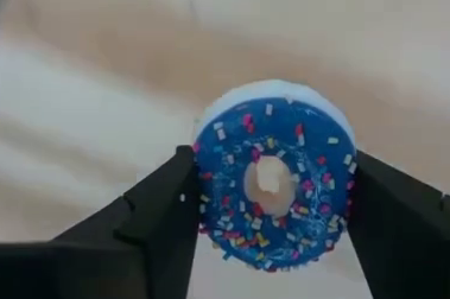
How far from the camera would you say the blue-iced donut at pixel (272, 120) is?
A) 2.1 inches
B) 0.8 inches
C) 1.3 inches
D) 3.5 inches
D
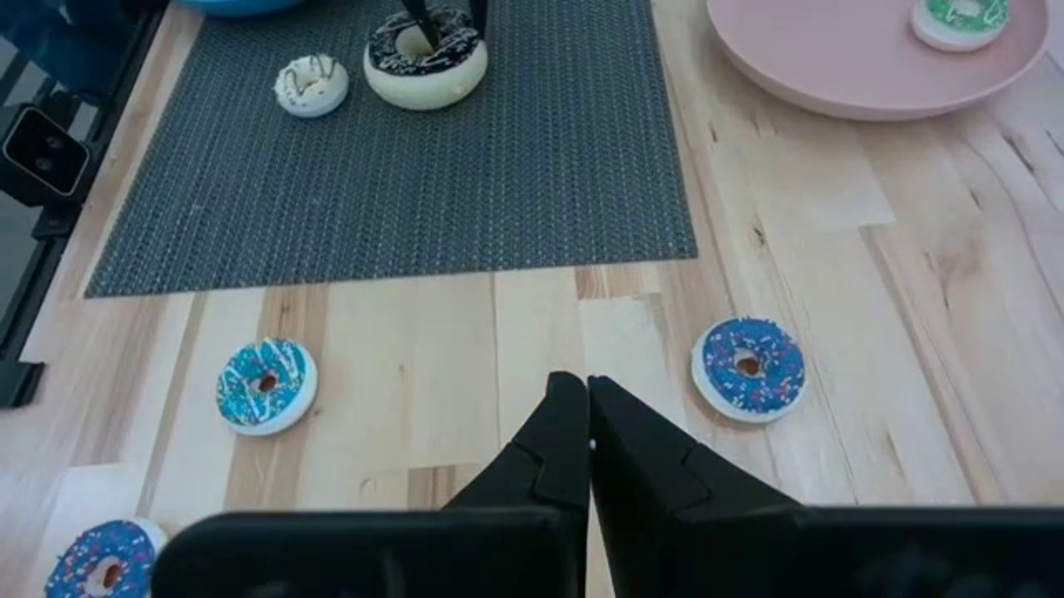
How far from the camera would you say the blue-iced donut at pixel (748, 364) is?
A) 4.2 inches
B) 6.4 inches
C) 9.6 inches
C
